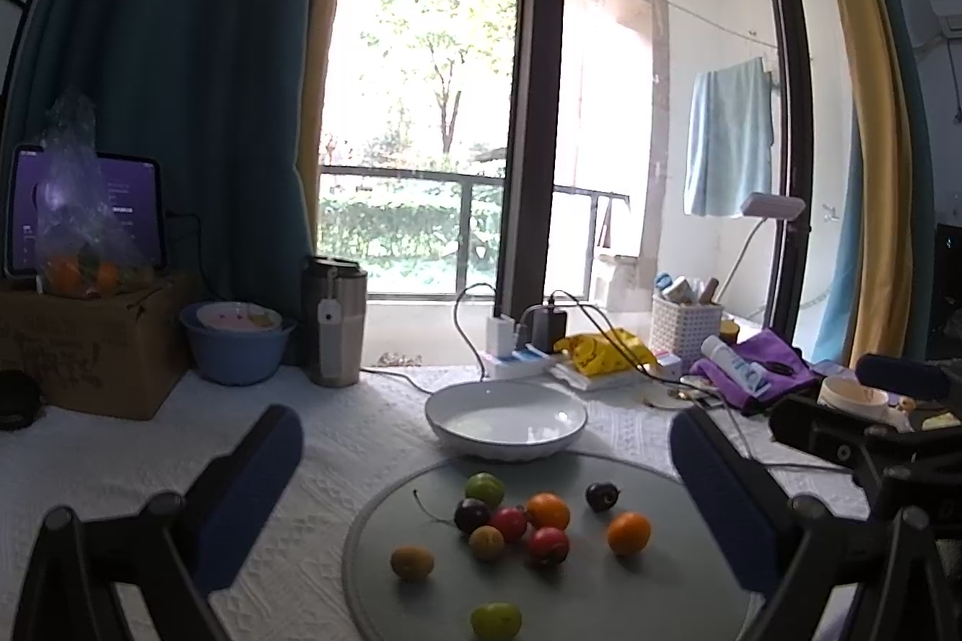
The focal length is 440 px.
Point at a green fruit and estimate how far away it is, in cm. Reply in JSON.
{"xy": [494, 623], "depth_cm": 19.3}
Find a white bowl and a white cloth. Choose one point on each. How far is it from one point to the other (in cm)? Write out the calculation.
White bowl: pixel (503, 421), depth ≈ 49.9 cm
White cloth: pixel (366, 434), depth ≈ 45.2 cm
Gap in the image plane ≈ 15.0 cm
Depth gap = 49.9 - 45.2 = 4.7 cm
Total distance = sqrt(gap in the image plane^2 + depth gap^2) = sqrt(15.0^2 + 4.7^2) = 15.7 cm
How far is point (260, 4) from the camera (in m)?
0.444
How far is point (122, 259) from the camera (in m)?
0.377
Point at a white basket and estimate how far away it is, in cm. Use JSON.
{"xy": [679, 330], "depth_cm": 65.6}
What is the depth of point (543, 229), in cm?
76.2
